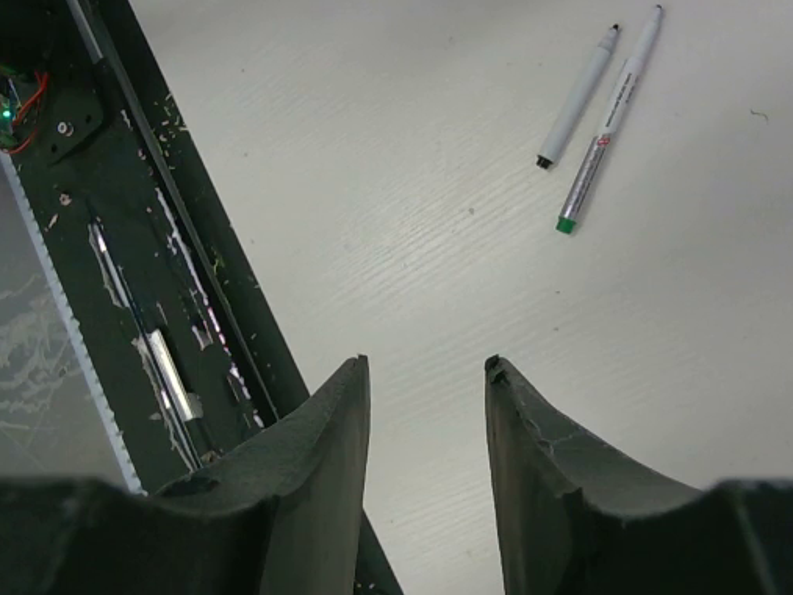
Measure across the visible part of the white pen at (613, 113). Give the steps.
Actual size ≈ 13.0 cm
Edges: (563, 232), (660, 6)
Apparent size = √((660 − 563)² + (232 − 6)²) = 246 px
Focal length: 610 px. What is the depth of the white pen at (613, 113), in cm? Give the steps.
Depth = focal length × actual size ÷ apparent size = 610 × 13.0 ÷ 246 = 32.2 cm
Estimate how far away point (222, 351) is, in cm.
41.8
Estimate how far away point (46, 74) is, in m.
0.463
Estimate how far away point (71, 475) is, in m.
0.461
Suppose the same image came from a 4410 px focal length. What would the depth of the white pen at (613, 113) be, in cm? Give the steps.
Depth = focal length × actual size ÷ apparent size = 4410 × 13.0 ÷ 246 = 233.0 cm
